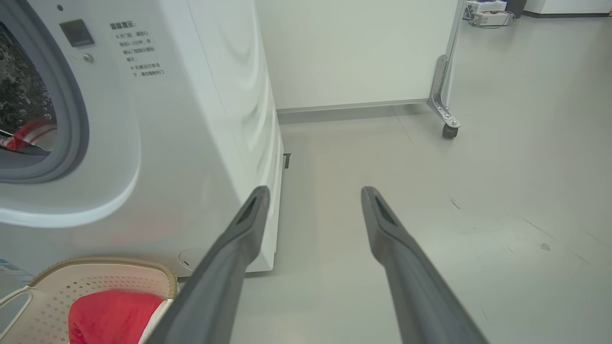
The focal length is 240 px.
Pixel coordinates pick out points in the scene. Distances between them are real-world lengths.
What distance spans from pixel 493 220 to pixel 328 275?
0.406 m

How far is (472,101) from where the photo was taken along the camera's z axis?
0.960 metres

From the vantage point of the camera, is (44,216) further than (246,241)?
Yes

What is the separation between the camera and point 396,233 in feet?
0.259

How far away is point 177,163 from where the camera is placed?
0.271m

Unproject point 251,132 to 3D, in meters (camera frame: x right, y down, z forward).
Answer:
(-0.090, -0.065, 0.396)

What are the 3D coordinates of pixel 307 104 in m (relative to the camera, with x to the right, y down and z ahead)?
(0.010, -0.247, 0.878)

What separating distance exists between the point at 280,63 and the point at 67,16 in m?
0.640

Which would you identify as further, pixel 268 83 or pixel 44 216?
pixel 268 83

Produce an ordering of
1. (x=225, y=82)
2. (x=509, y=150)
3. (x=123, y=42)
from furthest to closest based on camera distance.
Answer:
(x=509, y=150)
(x=225, y=82)
(x=123, y=42)

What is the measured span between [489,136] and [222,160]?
0.877m

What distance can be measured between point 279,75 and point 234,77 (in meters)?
0.504

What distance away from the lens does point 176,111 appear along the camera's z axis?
0.229 meters

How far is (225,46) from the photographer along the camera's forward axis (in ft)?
1.002

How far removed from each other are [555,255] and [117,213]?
79.6 cm

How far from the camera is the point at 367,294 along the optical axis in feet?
1.442

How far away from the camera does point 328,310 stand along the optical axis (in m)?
0.423

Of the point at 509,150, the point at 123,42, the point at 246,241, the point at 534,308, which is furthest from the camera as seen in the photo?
the point at 509,150

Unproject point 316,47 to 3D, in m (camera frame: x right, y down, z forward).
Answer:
(0.037, -0.391, 0.737)

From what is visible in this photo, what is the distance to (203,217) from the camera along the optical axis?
1.118 ft

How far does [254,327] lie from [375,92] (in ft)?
2.575

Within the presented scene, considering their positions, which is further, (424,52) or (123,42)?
(424,52)

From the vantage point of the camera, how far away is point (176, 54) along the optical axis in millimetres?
196
